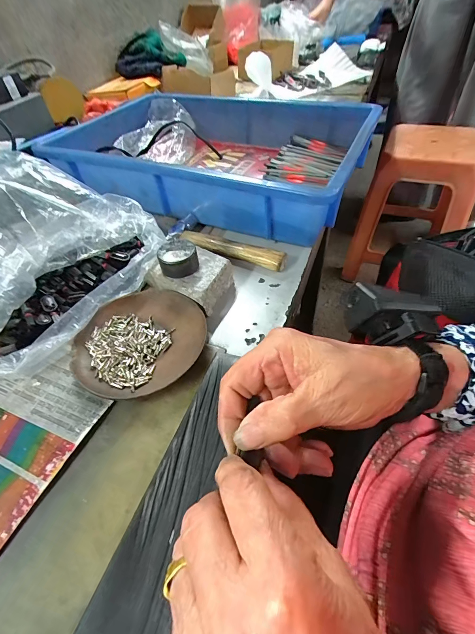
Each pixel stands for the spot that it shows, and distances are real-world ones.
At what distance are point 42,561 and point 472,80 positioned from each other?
66.01 inches

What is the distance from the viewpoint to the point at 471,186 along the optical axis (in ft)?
3.174

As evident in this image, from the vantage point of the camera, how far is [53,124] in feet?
1.972

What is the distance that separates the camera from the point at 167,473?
0.206m

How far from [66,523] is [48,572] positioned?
24mm

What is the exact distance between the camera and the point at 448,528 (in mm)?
190

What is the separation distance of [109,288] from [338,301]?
1036mm

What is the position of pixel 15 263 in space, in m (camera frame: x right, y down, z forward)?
(-0.212, -0.051, 0.301)

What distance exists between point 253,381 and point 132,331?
0.492 feet

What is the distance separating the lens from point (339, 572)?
0.424ft

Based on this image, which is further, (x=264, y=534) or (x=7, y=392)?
(x=7, y=392)

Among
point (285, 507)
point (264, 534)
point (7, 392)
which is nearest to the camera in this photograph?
point (264, 534)

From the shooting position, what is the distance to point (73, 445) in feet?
0.748

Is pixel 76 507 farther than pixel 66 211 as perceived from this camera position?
No

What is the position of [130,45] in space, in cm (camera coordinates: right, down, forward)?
(-26.2, -66.4, 77.2)

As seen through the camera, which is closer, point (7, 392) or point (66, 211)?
point (7, 392)

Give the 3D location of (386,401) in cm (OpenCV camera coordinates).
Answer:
(8.4, 4.7, 17.7)

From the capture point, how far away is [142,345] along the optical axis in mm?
278

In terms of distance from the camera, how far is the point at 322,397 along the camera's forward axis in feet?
0.547

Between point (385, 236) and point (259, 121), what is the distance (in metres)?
1.210

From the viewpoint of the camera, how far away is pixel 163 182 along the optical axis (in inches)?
15.14

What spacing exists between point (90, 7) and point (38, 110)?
1.117ft

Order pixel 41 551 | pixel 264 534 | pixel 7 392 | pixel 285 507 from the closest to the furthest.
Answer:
1. pixel 264 534
2. pixel 285 507
3. pixel 41 551
4. pixel 7 392
